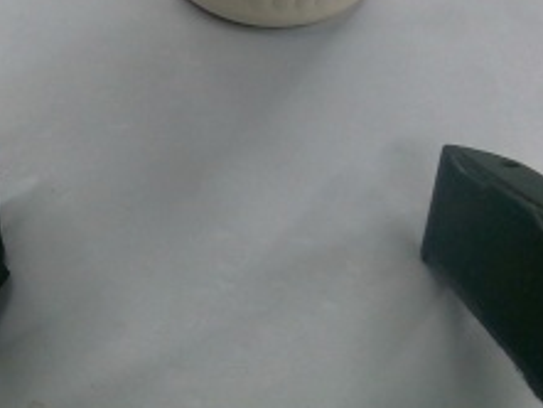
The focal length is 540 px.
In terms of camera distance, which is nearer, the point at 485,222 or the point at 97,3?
the point at 485,222

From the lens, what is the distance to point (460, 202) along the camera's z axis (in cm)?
9.1

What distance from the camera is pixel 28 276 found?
9.6 cm

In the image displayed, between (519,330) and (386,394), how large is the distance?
0.030 metres

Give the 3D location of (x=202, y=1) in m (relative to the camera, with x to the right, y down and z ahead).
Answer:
(-0.016, -0.047, 0.121)

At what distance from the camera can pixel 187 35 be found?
12.1cm

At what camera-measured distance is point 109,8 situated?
120 millimetres

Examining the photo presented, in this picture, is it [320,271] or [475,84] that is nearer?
[320,271]

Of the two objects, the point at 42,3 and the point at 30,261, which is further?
the point at 42,3

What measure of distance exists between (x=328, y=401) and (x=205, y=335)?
24 millimetres

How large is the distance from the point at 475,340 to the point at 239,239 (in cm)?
4.7

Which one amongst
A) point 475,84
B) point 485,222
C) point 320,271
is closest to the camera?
point 485,222

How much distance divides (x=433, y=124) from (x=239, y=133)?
0.140ft

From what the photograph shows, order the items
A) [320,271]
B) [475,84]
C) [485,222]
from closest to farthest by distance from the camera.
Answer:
1. [485,222]
2. [320,271]
3. [475,84]

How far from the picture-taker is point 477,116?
0.413 ft

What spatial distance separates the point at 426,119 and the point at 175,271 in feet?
0.211

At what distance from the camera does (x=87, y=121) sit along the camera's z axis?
0.109 m

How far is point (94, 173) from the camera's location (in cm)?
10.5

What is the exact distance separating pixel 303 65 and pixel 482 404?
7.6 centimetres

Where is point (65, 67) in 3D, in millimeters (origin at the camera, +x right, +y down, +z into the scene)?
(-46, -31, 113)

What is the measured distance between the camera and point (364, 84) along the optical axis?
0.407ft

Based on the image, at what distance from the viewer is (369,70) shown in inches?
4.95

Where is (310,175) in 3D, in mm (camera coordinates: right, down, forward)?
(8, -6, 114)
